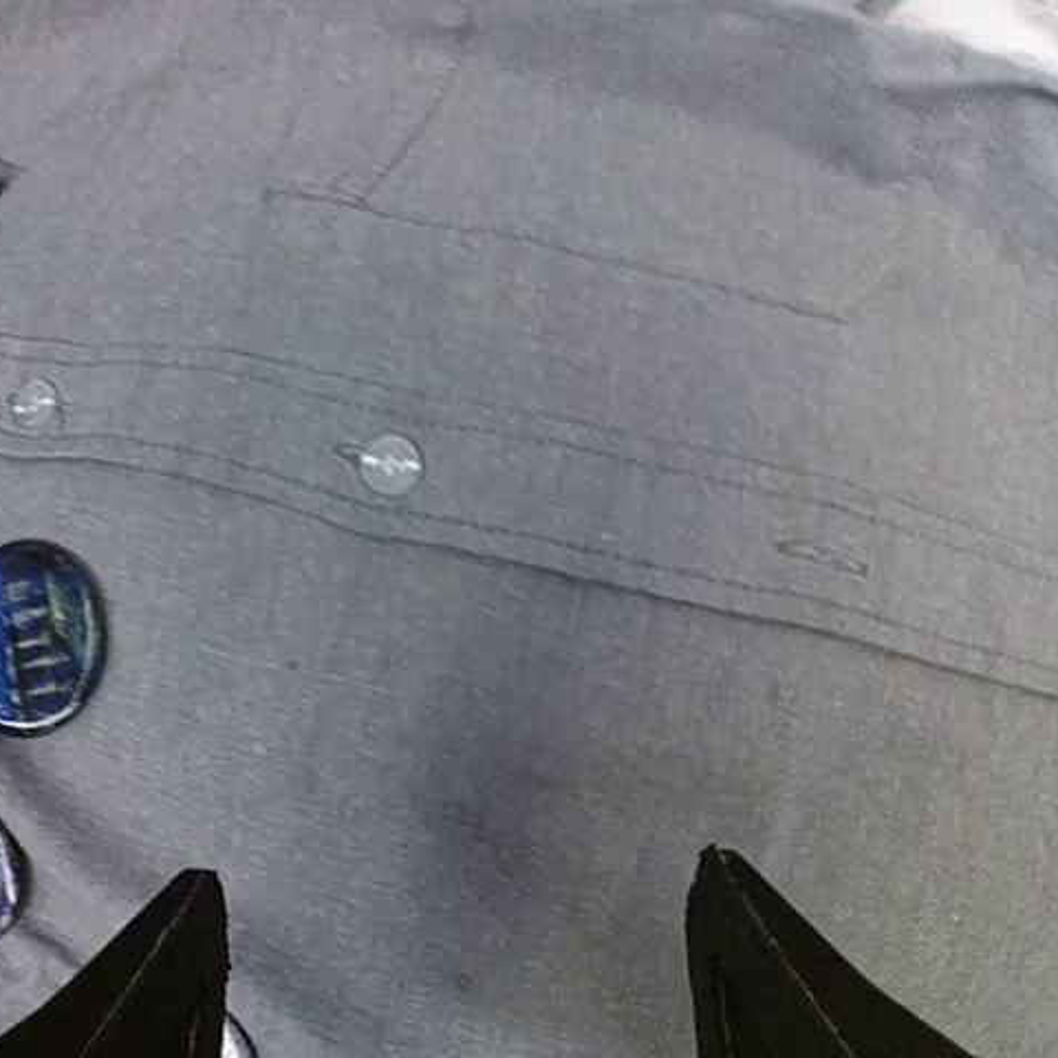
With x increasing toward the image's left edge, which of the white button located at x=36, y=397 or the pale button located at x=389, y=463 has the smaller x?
the pale button
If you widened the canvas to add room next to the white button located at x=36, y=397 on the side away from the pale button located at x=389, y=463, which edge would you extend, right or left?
left
